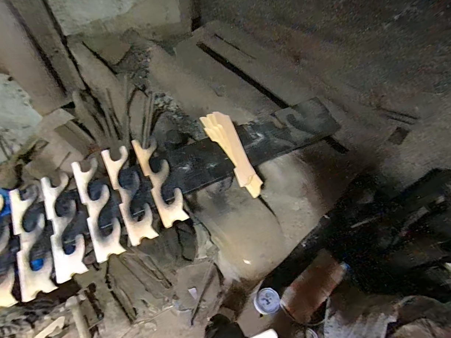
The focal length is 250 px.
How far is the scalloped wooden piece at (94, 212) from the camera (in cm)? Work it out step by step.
Endpoints: (76, 161), (103, 262)
True size ≈ 28.9 cm
Size in the image = √((103 − 76)² + (262 − 161)²) = 105 px
Distance from the camera = focal length × true size ÷ size in the image = 250 × 28.9 ÷ 105 = 68.8 cm
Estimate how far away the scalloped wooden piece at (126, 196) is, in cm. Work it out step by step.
Endpoints: (108, 149), (139, 244)
True size ≈ 28.4 cm
Size in the image = √((139 − 108)² + (244 − 149)²) = 100 px
Distance from the camera = focal length × true size ÷ size in the image = 250 × 28.4 ÷ 100 = 71.0 cm
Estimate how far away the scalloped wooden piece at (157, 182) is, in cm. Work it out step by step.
Endpoints: (136, 140), (170, 227)
True size ≈ 27.7 cm
Size in the image = √((170 − 136)² + (227 − 140)²) = 93 px
Distance from the camera = focal length × true size ÷ size in the image = 250 × 27.7 ÷ 93 = 74.5 cm
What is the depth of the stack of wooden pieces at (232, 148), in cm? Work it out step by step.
Endpoints: (211, 113), (258, 197)
True size ≈ 30.3 cm
Size in the image = √((258 − 211)² + (197 − 113)²) = 96 px
Distance from the camera = focal length × true size ÷ size in the image = 250 × 30.3 ÷ 96 = 78.9 cm
